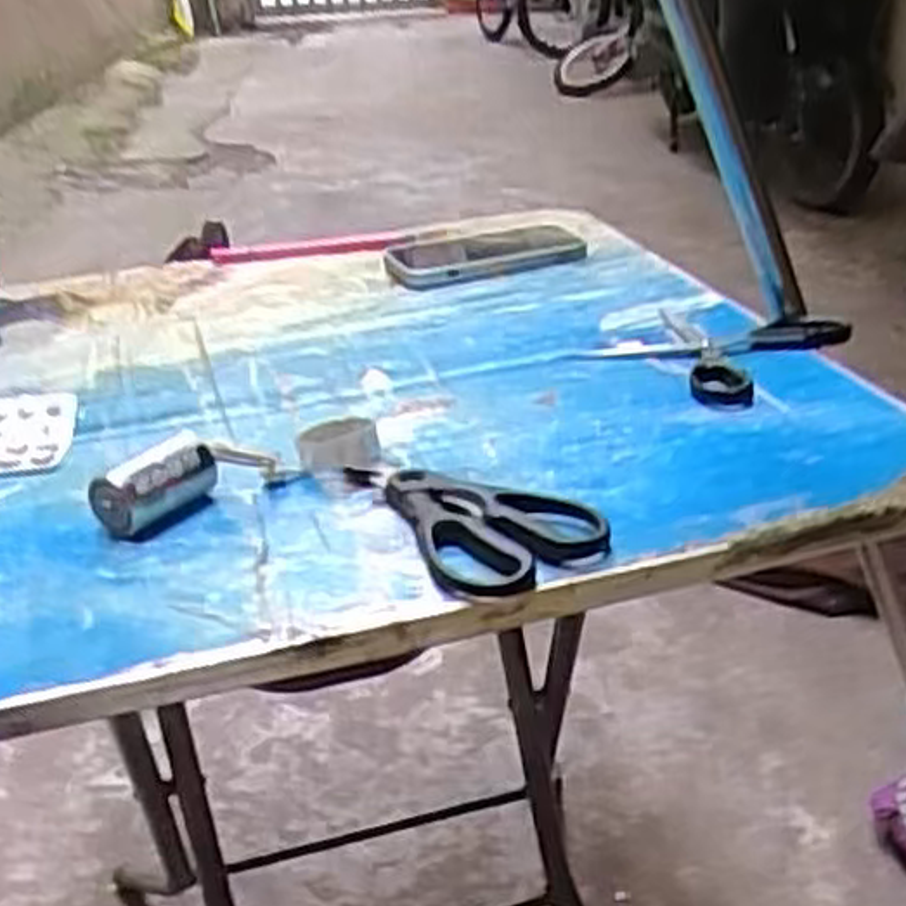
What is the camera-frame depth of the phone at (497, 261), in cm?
93.2
